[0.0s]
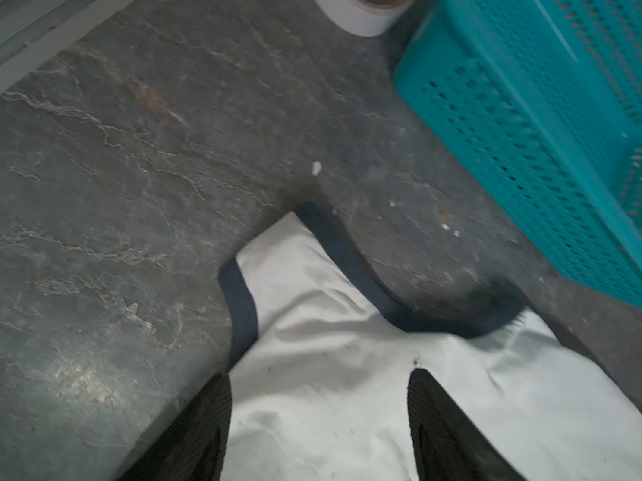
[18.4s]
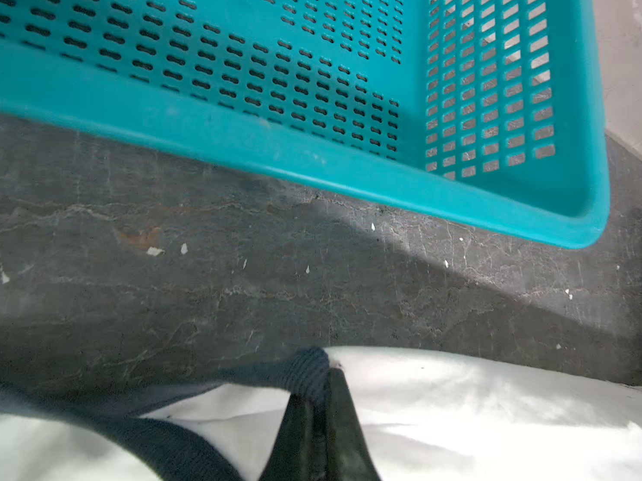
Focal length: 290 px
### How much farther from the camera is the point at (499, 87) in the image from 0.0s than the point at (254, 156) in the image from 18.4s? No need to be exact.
8 cm

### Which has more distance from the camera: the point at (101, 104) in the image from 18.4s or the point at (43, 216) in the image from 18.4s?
The point at (43, 216) in the image from 18.4s

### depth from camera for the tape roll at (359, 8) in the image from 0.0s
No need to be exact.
About 21 cm

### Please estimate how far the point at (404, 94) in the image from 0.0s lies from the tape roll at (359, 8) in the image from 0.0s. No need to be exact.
About 7 cm

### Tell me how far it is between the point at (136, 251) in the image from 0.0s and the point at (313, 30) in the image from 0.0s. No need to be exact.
About 20 cm

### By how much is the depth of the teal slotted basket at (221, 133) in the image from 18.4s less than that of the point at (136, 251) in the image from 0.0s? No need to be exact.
11 cm

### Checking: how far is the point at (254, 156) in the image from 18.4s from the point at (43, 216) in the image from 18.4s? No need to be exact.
About 14 cm

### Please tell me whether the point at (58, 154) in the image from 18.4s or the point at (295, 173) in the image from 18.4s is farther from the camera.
The point at (58, 154) in the image from 18.4s

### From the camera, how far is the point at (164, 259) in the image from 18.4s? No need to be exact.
About 16 cm

